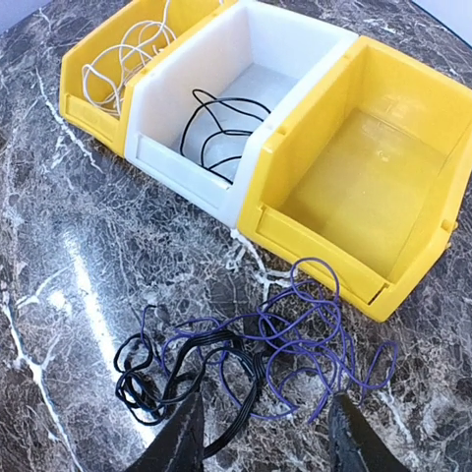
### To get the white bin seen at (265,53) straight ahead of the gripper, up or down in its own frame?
Move up.

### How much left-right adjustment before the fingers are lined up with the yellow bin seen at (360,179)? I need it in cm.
Close to 7.8 cm to the right.

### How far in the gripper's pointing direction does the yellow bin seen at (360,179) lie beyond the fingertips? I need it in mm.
203 mm along the approach axis.

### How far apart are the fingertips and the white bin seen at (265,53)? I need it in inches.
Roughly 12.5 in.

